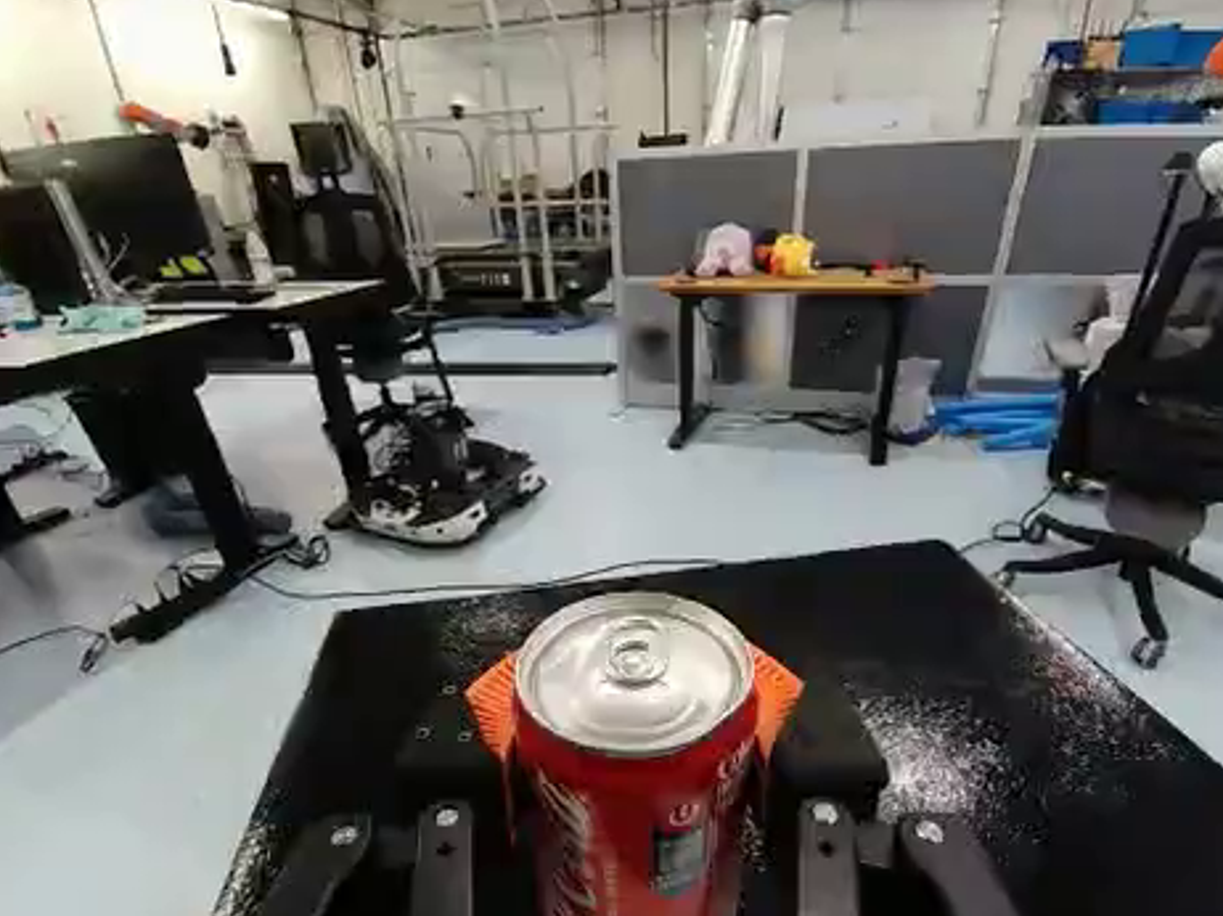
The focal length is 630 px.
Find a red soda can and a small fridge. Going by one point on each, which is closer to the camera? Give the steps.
Red soda can: at (639, 822), depth: about 13.6 cm
Small fridge: at (1057, 782), depth: about 30.3 cm
Comparison: 13.6 < 30.3
Closer to the camera: red soda can
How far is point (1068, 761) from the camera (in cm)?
31.3
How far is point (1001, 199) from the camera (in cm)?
257.2
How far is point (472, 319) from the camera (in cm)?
538.6
